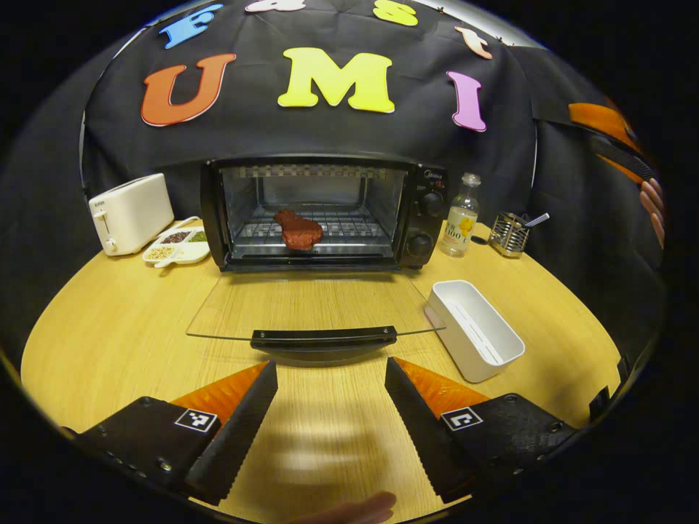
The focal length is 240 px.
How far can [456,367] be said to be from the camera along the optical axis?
213mm

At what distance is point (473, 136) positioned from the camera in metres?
0.599

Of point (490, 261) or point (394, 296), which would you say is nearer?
point (394, 296)

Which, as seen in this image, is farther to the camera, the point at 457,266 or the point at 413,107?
the point at 413,107

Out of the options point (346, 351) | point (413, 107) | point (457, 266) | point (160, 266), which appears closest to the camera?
point (346, 351)

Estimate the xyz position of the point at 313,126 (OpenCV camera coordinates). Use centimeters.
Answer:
(-8.9, -41.1, 52.0)

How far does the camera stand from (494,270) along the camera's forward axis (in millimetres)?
409

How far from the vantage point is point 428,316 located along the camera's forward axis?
11.02 inches

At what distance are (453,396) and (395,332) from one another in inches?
4.38

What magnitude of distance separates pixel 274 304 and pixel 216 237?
0.131 meters

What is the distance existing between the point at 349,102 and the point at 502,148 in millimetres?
579

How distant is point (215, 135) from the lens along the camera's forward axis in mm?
454

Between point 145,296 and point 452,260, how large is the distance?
1.777 ft

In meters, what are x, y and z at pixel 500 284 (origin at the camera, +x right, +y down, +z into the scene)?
(0.283, 0.045, 0.367)

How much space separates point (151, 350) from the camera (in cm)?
17.5

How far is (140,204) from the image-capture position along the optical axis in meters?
0.321

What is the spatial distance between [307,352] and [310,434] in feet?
0.282

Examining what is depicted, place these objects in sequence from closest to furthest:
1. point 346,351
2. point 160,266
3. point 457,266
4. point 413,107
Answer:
1. point 346,351
2. point 160,266
3. point 457,266
4. point 413,107

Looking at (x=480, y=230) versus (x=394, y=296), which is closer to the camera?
(x=394, y=296)

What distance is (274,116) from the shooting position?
47.7 cm

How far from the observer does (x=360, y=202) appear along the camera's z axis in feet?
1.635

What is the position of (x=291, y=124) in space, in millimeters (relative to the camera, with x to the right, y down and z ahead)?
(-145, -417, 501)

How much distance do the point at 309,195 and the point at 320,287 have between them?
26.4 cm
